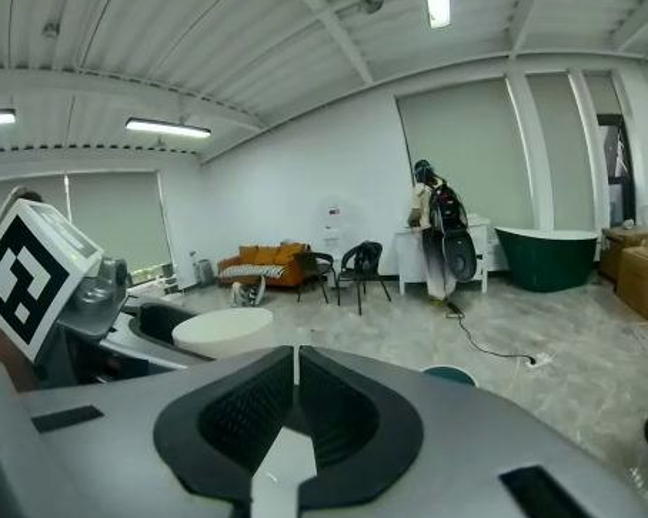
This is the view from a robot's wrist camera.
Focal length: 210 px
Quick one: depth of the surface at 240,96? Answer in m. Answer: 2.22
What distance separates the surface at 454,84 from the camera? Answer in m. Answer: 2.03
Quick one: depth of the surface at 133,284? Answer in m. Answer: 2.96
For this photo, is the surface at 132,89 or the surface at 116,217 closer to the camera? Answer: surface at 132,89
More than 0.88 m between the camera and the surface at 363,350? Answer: Yes
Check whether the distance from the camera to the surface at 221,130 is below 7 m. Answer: Yes
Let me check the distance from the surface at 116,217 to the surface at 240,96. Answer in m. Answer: 2.89
